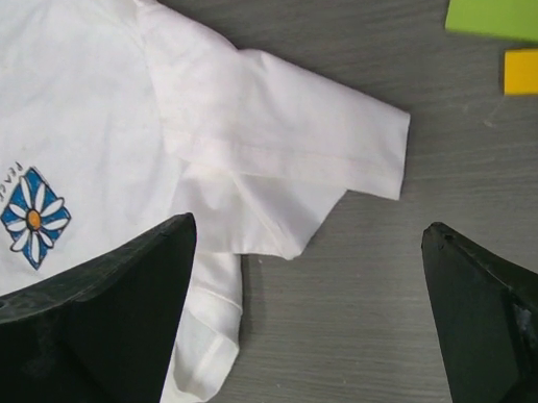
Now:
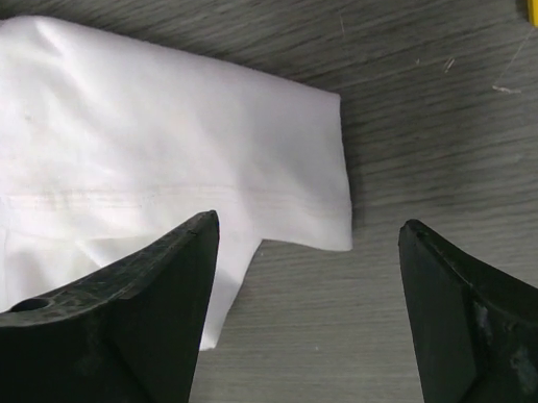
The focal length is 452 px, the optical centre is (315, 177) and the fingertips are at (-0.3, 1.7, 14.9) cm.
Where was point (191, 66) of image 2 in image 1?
[338, 89]
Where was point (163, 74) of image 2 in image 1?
[321, 91]
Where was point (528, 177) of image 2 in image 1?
[496, 171]
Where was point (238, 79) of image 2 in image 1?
[361, 100]
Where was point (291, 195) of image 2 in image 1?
[373, 165]
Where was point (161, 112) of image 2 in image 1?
[312, 110]
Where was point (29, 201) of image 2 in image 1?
[220, 143]
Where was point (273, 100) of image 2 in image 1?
[377, 113]
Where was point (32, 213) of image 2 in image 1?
[218, 151]
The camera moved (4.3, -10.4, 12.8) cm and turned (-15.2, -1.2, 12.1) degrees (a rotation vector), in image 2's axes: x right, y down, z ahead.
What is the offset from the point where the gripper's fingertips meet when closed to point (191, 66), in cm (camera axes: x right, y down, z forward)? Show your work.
Same point in image 1: (338, 89)
Lens distortion: small
Without the rotation = (338, 89) rotated by (15.2, 1.2, -12.1) degrees = (316, -49)
Disparity in x = 316 - 191 = 125 px
Pixels from centre = 316 - 315 = 1 px
Depth = (focal length * move right - pixels from centre * move ahead) / disparity = (452 * 4.3 - 1 * 12.8) / 125 = (1943.6 - 12.8) / 125 = 1930.8 / 125 = 15.4 cm
Right of the camera = (x - centre x) * depth / focal length = (191 - 315) * 15.4 / 452 = -4.2 cm
Down from the camera = (y - centre y) * depth / focal length = (66 - 177) * 15.4 / 452 = -3.8 cm
From the fingertips = (right, down, depth) - fingertips = (-4.2, -3.8, 15.4) - (-0.3, 1.7, 14.9) = (-3.9, -5.5, 0.5) cm
Between the fingers? no
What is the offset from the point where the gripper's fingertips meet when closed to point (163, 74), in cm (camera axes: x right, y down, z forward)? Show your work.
Same point in image 1: (321, 91)
Lens distortion: small
Without the rotation = (321, 91) rotated by (15.2, 1.2, -12.1) degrees = (298, -43)
Disparity in x = 298 - 163 = 135 px
Pixels from centre = 298 - 315 = -17 px
Depth = (focal length * move right - pixels from centre * move ahead) / disparity = (452 * 4.3 - (-17) * 12.8) / 135 = (1943.6 - (-217.6)) / 135 = 2161.2 / 135 = 16.0 cm
Right of the camera = (x - centre x) * depth / focal length = (163 - 315) * 16.0 / 452 = -5.4 cm
Down from the camera = (y - centre y) * depth / focal length = (74 - 177) * 16.0 / 452 = -3.6 cm
From the fingertips = (right, down, depth) - fingertips = (-5.4, -3.6, 16.0) - (-0.3, 1.7, 14.9) = (-5.1, -5.3, 1.1) cm
Between the fingers? no
